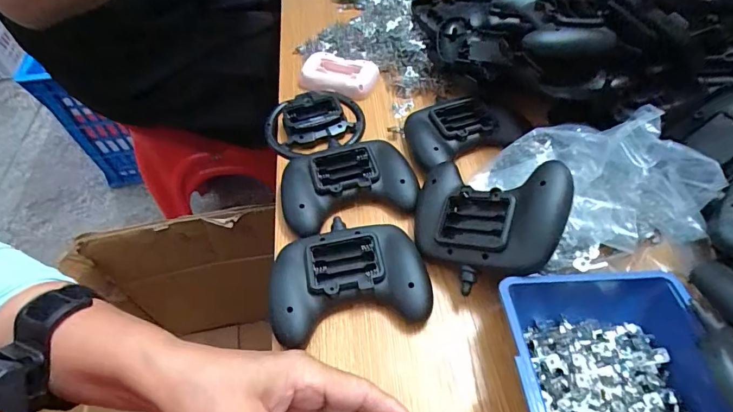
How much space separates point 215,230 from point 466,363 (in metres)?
0.577

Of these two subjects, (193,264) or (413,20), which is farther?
(193,264)

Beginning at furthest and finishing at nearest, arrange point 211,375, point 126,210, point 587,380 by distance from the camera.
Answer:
1. point 126,210
2. point 587,380
3. point 211,375

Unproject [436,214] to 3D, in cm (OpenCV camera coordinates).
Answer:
(5.7, 0.7, 35.0)

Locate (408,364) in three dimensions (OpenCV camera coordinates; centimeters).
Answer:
(3.1, 11.6, 31.6)

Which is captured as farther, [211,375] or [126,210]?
[126,210]

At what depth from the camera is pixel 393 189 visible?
38.3 cm

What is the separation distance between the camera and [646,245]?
13.70 inches

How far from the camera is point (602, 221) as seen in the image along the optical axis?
323 millimetres

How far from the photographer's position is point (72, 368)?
262mm

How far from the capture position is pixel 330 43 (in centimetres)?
53.3

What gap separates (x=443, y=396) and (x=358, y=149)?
0.224m

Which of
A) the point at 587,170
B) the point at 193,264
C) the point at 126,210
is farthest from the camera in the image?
the point at 126,210

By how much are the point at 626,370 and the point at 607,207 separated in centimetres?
11.3

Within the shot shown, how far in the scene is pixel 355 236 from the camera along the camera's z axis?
35.2cm

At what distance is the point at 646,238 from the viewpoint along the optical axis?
1.130 feet

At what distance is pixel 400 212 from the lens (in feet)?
1.259

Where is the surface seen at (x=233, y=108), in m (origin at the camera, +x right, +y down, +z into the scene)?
(-0.212, -0.155, 0.687)

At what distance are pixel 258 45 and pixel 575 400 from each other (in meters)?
0.621

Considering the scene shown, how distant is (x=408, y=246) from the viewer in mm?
351

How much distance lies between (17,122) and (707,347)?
6.571 feet

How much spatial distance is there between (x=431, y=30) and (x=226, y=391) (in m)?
0.435

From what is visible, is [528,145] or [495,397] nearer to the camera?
[495,397]
